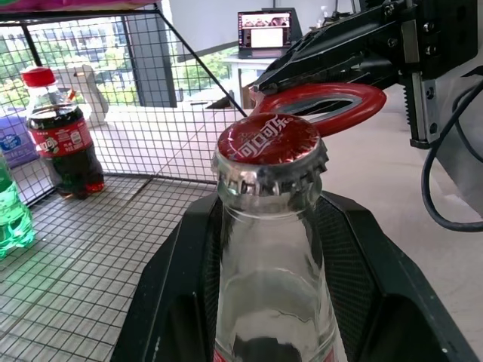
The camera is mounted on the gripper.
In this image, is the still-sealed red crown cap @ column 34, row 75 narrower than 3cm? Reply YES or NO.
YES.

How far does the camera sit from the still-sealed red crown cap @ column 34, row 75? Report lengths in cm. A rough figure will do.
About 31cm.

Estimate the real-world distance between the still-sealed red crown cap @ column 34, row 75 and the green plastic bottle @ column 17, row 233. Report lengths in cm. A rough figure will do.
That's roughly 16cm.

